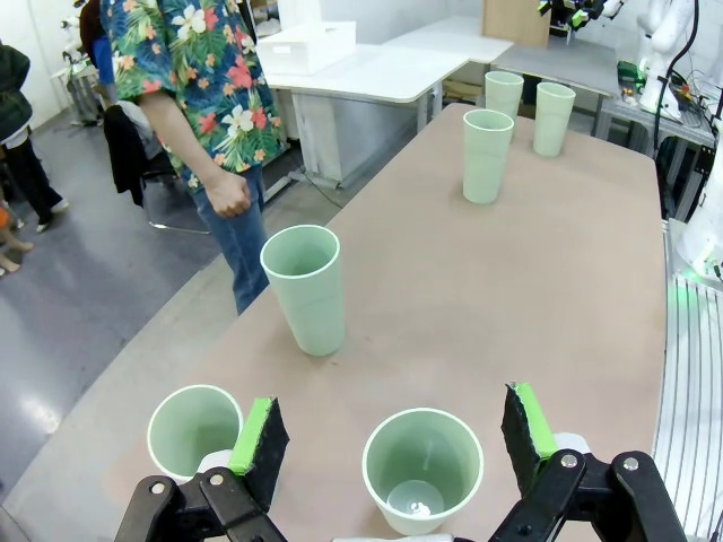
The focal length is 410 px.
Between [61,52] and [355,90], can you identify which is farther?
[61,52]

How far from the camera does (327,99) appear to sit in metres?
2.123

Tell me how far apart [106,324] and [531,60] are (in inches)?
100.17

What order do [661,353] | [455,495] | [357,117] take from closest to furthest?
[455,495], [661,353], [357,117]

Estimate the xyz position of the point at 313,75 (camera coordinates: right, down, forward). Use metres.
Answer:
(-0.188, -0.763, 1.398)

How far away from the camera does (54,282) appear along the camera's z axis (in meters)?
2.064

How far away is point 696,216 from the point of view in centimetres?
73.6

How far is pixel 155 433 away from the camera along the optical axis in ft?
0.991

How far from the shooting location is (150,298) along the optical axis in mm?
1913

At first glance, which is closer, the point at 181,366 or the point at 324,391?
the point at 324,391

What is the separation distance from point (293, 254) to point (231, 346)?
0.178 meters

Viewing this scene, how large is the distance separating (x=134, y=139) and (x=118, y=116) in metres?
0.171

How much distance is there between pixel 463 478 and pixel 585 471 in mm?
258

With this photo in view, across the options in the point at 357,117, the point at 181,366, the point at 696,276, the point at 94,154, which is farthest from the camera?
the point at 94,154

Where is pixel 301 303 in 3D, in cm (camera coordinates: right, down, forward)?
(-6.9, 2.6, 44.6)

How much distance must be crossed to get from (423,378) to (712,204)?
0.788 meters

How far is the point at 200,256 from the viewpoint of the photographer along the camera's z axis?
210.3cm

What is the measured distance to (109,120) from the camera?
5.956ft

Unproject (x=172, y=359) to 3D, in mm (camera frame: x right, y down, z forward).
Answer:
(-838, 352, 1638)

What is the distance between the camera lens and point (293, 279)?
416 millimetres

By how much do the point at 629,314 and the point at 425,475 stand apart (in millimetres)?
407

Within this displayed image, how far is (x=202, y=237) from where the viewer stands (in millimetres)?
2223

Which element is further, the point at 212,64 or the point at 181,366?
the point at 181,366
